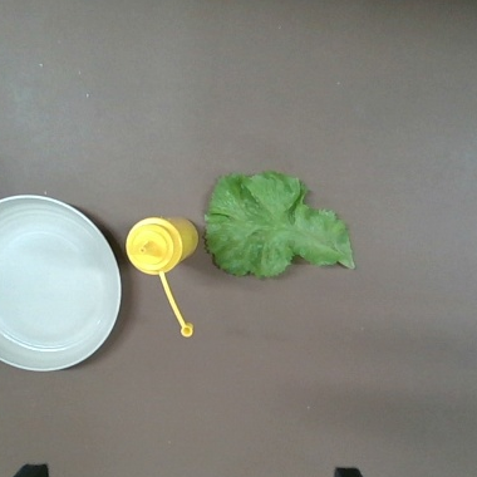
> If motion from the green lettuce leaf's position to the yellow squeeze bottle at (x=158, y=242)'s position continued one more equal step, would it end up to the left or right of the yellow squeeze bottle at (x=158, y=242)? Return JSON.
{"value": "left"}
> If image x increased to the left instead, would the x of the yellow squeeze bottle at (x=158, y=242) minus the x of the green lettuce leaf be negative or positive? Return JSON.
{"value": "positive"}
